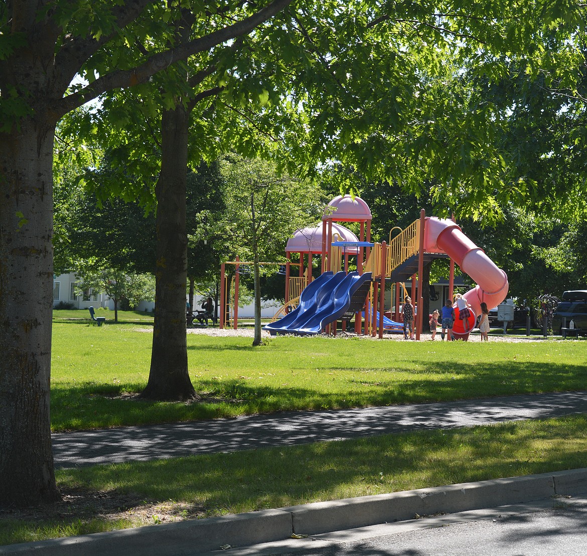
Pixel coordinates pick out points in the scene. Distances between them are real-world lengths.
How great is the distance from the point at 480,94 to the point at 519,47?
191 inches

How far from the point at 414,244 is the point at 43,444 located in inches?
1032

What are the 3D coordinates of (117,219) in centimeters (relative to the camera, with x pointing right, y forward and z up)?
(-1030, 4475, 343)

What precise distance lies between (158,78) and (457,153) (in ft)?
12.5

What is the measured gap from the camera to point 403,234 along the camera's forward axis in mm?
31703

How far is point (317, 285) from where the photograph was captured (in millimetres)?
34469

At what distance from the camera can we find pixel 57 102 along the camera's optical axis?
5.89 meters

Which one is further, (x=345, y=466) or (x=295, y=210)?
(x=295, y=210)

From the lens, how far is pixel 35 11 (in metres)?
5.94

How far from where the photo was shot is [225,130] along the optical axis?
14039mm

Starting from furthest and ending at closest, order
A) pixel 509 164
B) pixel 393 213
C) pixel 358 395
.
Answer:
pixel 393 213 → pixel 509 164 → pixel 358 395

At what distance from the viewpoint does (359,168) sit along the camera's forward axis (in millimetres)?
9562

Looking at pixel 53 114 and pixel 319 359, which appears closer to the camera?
pixel 53 114

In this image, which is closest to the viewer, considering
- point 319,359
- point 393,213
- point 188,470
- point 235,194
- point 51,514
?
point 51,514

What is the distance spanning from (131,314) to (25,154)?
73.9 meters

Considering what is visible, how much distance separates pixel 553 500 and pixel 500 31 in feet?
26.6

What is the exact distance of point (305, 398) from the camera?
11219 millimetres

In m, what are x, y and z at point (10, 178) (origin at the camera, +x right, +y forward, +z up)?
(-2.10, 5.69, 0.74)

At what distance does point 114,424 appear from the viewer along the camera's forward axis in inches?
363

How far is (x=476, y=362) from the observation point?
1830cm

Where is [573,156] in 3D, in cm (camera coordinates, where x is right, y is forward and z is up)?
(565, 1545, 245)

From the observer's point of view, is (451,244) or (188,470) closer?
(188,470)

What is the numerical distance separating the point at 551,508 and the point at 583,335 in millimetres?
35482
